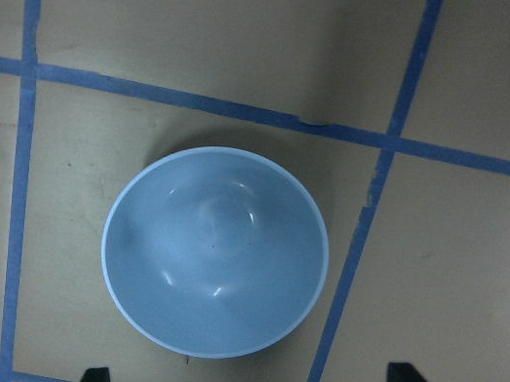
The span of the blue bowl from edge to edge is 13 centimeters.
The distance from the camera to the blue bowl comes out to 32 centimeters.
